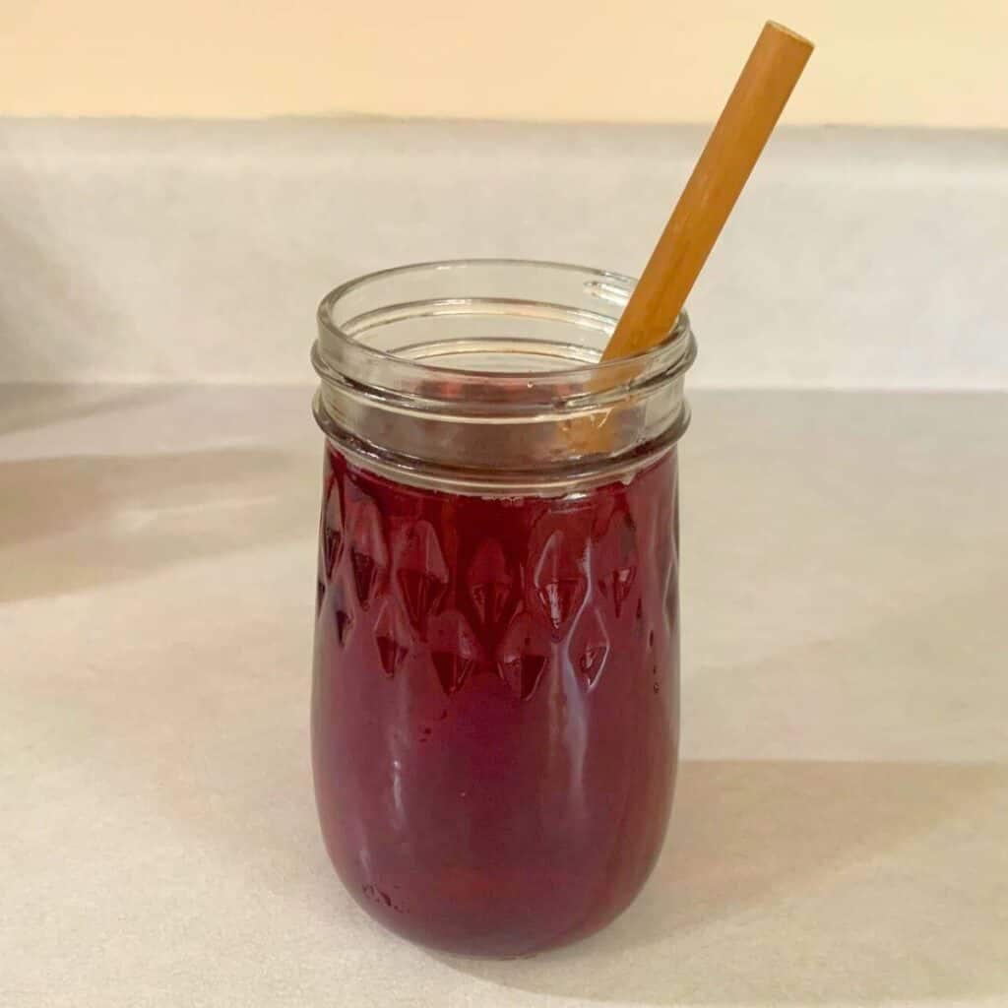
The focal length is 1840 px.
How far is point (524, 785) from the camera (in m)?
0.364
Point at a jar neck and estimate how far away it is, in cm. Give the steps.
Location: (494, 378)
Opposite edges: (312, 360), (684, 400)
Apparent size = sqrt((684 - 312)^2 + (400 - 360)^2) = 374 px
True size ≈ 7.3 cm
Distance = focal length * true size / apparent size = 1840 * 7.3 / 374 = 35.9 cm
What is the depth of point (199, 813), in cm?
43.0
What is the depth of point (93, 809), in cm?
43.1
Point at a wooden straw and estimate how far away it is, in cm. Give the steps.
Location: (711, 191)
Opposite edges: (617, 357), (792, 33)
Apparent size = sqrt((792 - 617)^2 + (357 - 33)^2) = 368 px
True size ≈ 6.9 cm
Distance = focal length * true size / apparent size = 1840 * 6.9 / 368 = 34.5 cm
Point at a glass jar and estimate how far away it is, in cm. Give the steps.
Location: (493, 602)
Opposite edges: (493, 260), (498, 956)
Apparent size = sqrt((498 - 493)^2 + (956 - 260)^2) = 696 px
True size ≈ 13.8 cm
Distance = focal length * true size / apparent size = 1840 * 13.8 / 696 = 36.5 cm
